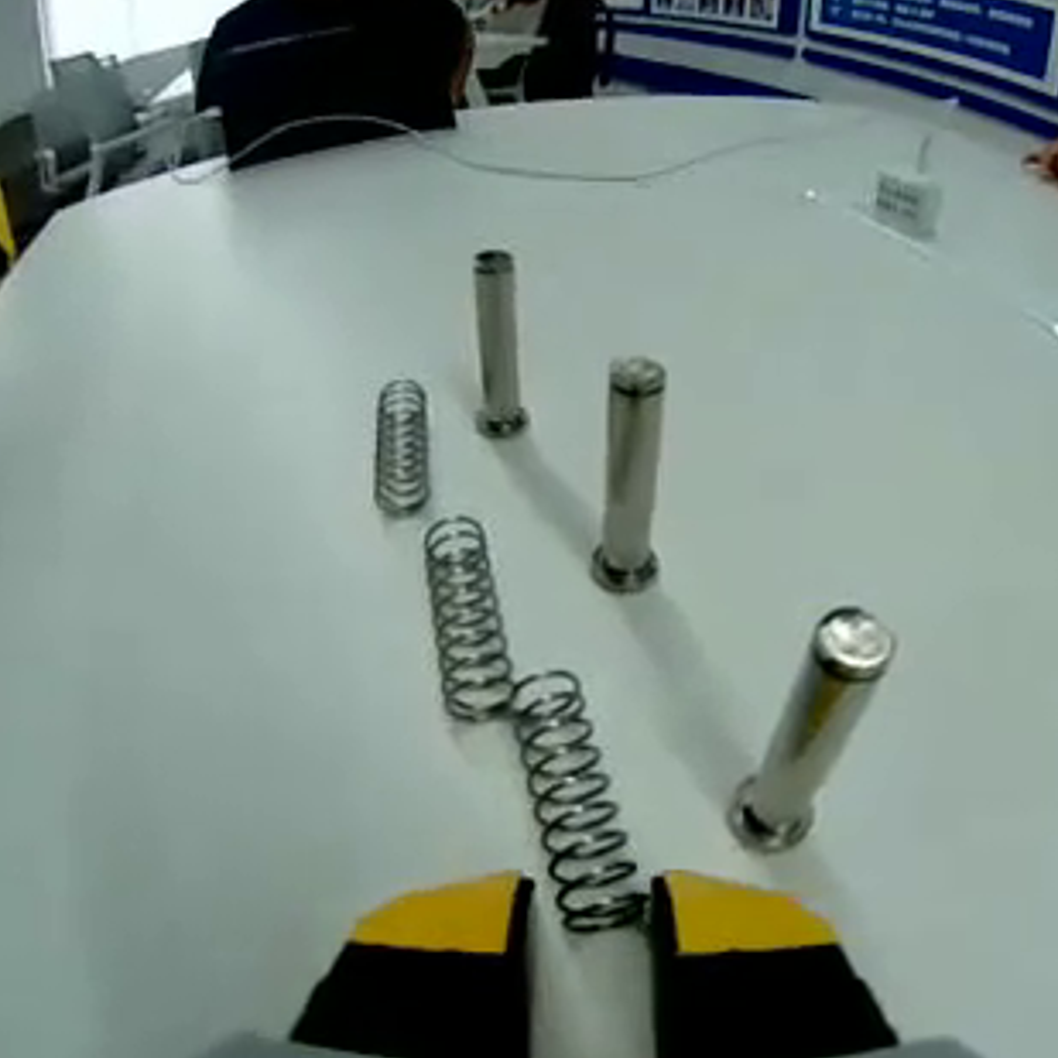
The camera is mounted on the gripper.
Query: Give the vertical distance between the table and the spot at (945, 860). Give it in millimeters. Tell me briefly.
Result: Its height is 0 millimeters.
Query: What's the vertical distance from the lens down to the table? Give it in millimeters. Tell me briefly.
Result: The camera is at 131 millimeters.
